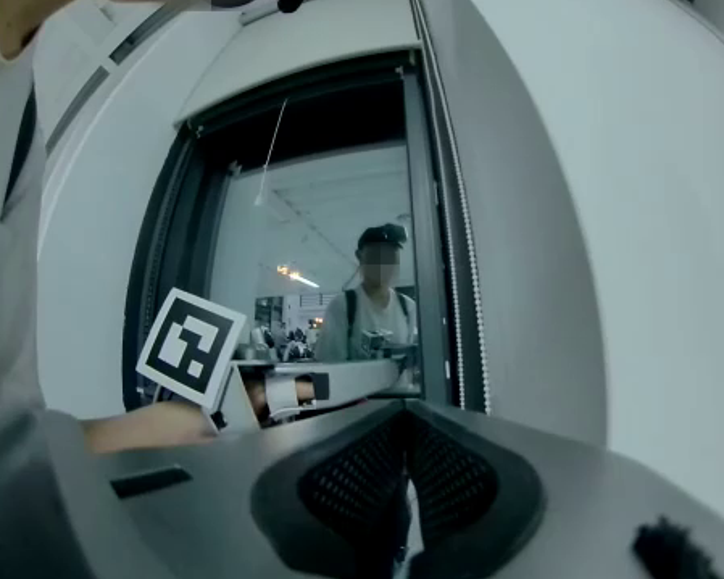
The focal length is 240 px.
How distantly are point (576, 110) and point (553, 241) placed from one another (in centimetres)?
7.2

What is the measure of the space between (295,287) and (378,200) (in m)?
0.314

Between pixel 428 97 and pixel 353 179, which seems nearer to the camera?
pixel 428 97

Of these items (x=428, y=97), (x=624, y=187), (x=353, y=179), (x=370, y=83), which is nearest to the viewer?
(x=624, y=187)

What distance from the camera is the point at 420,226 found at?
363mm

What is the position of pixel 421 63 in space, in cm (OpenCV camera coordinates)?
(11.4, -51.6, 41.9)

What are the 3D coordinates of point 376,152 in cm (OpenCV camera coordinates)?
(3.2, -39.7, 64.9)

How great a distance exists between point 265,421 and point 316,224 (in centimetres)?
56.8

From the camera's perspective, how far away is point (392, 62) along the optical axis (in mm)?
452

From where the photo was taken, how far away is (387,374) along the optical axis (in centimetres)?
19.4

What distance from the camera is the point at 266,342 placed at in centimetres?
21.5

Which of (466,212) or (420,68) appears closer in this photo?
(466,212)

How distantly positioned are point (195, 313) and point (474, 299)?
28.4 centimetres

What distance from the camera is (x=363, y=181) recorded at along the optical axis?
0.644 m

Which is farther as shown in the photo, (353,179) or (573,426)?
(353,179)

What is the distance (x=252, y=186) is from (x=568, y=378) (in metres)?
0.899

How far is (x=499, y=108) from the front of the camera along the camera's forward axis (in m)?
0.135

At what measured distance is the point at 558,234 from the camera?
0.089 m

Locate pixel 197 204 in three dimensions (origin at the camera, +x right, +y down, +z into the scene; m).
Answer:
(-0.510, -0.252, 0.674)

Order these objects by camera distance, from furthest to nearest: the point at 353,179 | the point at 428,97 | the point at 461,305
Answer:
1. the point at 353,179
2. the point at 428,97
3. the point at 461,305

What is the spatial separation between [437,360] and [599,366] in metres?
0.266

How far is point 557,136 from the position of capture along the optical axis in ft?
0.251

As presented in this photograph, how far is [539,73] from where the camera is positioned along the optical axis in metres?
0.085
